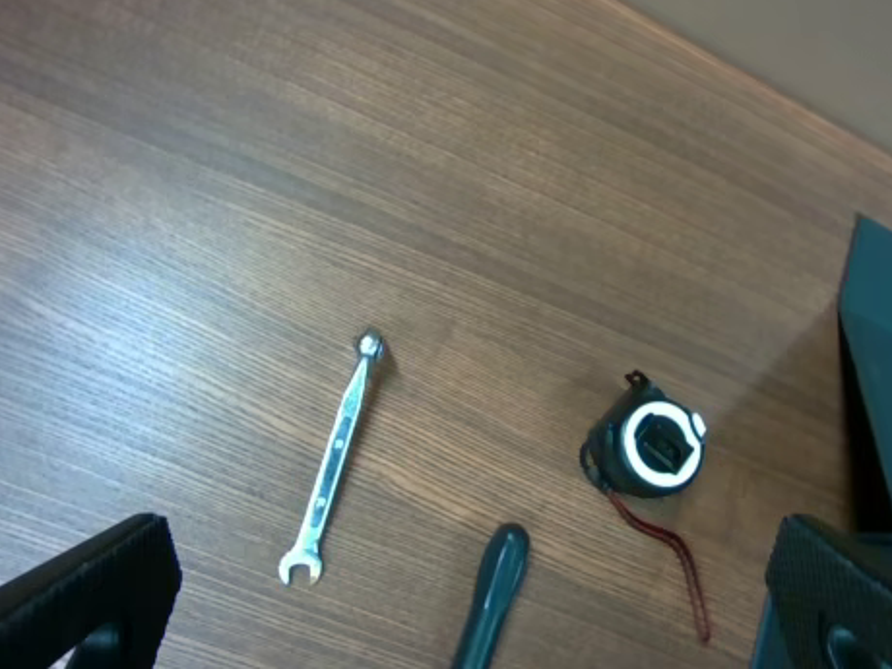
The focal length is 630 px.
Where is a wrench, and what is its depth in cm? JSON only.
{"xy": [303, 555], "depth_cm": 30.4}
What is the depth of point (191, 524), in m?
0.299
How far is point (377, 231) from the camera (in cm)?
36.4
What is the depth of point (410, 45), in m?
0.405
